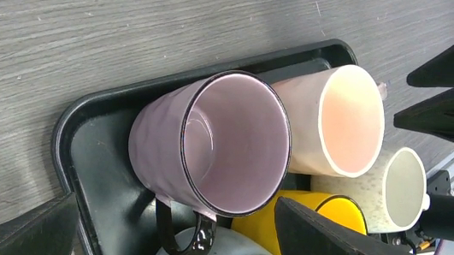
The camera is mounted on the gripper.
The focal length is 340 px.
How far forward along the gripper's pointing direction does the black tray at 118,237 sit relative to the gripper's fingertips?
(A) 1.4 inches (B) 0.4 inches (C) 0.7 inches
=> (A)
Relative to the hand, does the pink cup at 209,144 fall on the left or right?
(A) left (B) right
=> (B)
left or right of the jaws: the black tray at 118,237
(A) right (B) left
=> (B)
